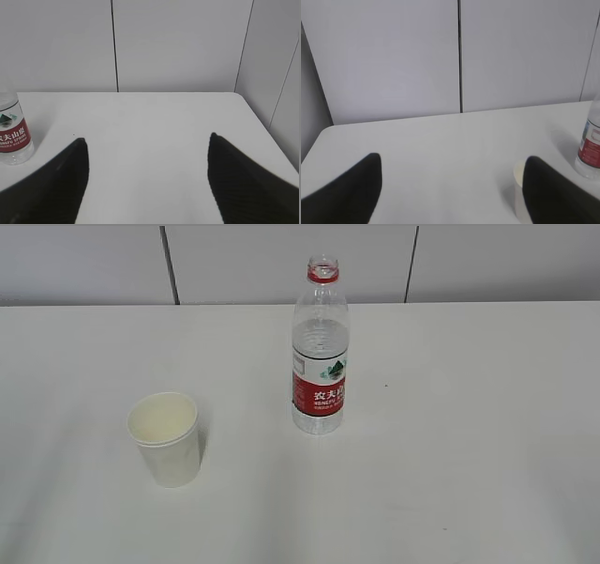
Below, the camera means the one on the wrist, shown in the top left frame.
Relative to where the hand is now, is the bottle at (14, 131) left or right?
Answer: left
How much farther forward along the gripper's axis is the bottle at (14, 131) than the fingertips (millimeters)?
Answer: 264
